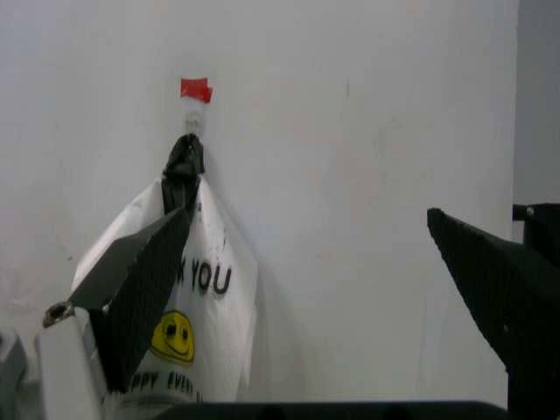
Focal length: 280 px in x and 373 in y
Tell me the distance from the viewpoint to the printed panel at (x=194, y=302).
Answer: Roughly 44.1 centimetres.
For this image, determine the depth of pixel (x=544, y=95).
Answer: Roughly 42.5 centimetres.
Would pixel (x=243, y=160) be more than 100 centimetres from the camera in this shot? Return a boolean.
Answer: False
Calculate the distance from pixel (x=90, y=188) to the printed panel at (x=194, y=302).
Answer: Roughly 29.2 centimetres.
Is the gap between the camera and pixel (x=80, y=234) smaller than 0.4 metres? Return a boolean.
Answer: False
